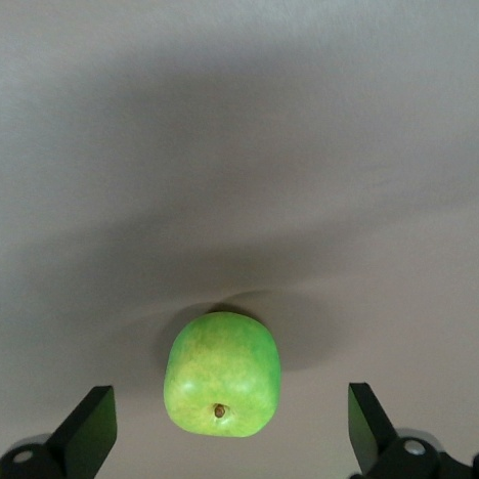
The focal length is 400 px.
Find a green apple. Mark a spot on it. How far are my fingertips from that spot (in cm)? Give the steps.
Where the fingertips would meet: pixel (232, 391), depth ≈ 16.4 cm
Green apple: pixel (222, 376), depth ≈ 23.6 cm
Ahead = object depth - fingertip depth = 23.6 - 16.4 = 7.2 cm
Right of the fingertips ≈ -1.0 cm
Down from the fingertips ≈ 1.7 cm
Straight-line distance = √(ahead² + right² + down²) = √(7.2² + (-1.0)² + 1.7²) = 7.5 cm
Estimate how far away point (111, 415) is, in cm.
14.3
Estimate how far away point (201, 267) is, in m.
0.270
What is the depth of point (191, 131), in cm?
22.5
